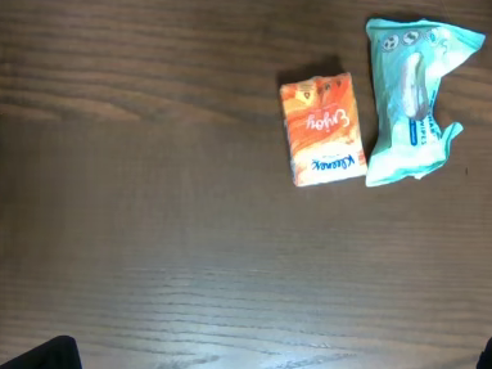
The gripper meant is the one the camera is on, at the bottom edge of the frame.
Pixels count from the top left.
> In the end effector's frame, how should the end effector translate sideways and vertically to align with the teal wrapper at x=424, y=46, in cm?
right 10.0 cm, then up 4.9 cm
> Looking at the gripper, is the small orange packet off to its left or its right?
right
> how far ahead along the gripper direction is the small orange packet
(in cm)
21.9 cm
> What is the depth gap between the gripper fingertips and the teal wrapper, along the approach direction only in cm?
23.4 cm
